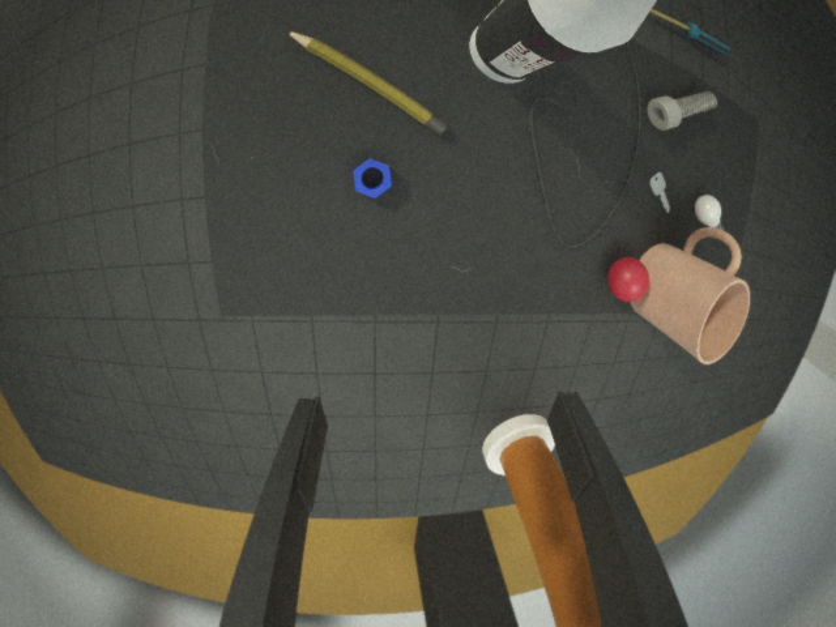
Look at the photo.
[request] How far ahead along the tool axis is the mug from the TCP (cm)?
[reply] 11.5 cm
[request] How much reach is still needed along the approach axis to get level with the nut (cm)?
[reply] 16.4 cm
[request] Moving forward 8 cm along where it's aimed, does the hand stay short of the bulb?
[reply] yes
